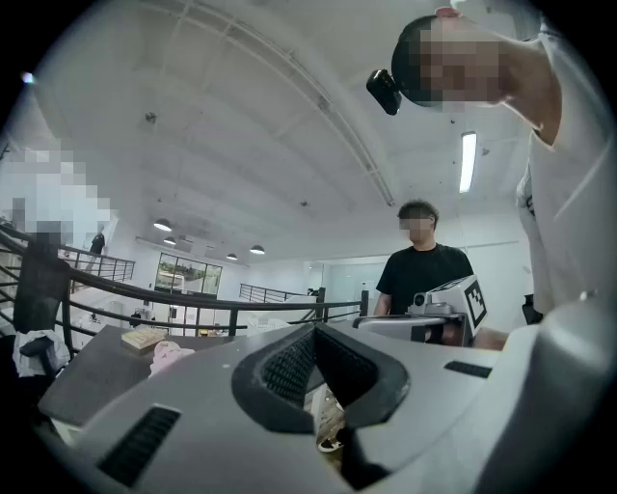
(1) Tell me if point (x=371, y=246) is farther away than point (x=286, y=157).
Solution: yes
(2) Camera-wise, point (x=397, y=257) or point (x=380, y=232), which is closer?
Solution: point (x=397, y=257)
(3) Point (x=186, y=236) is further than point (x=260, y=181) by how much (cm)? No need to be exact.
Solution: 177
(4) Would you say point (x=373, y=216) lies more than 800 cm from where the camera is?
Solution: no
